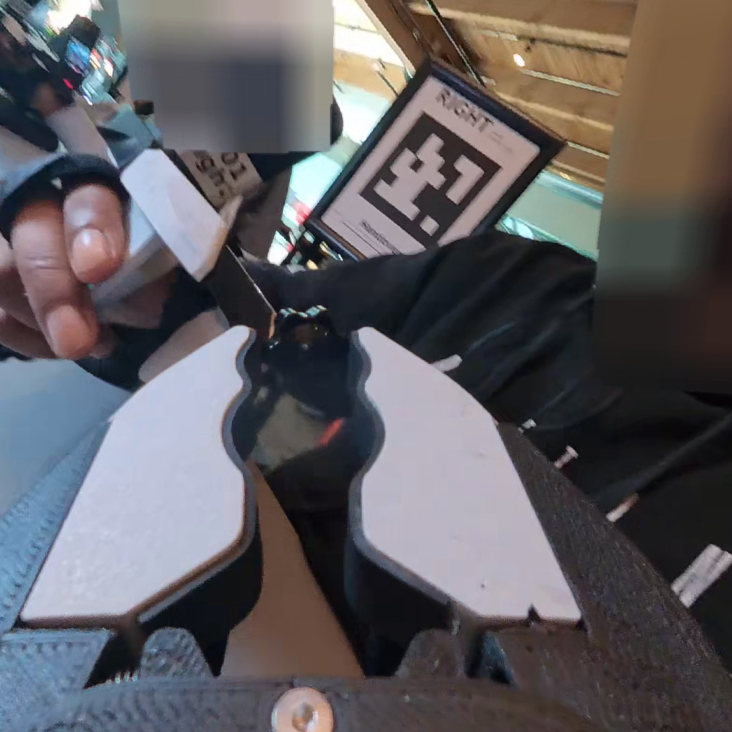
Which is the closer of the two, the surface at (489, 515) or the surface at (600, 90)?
the surface at (489, 515)
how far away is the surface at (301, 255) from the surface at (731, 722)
about 890 mm
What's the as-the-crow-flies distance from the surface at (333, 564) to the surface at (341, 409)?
about 97 mm
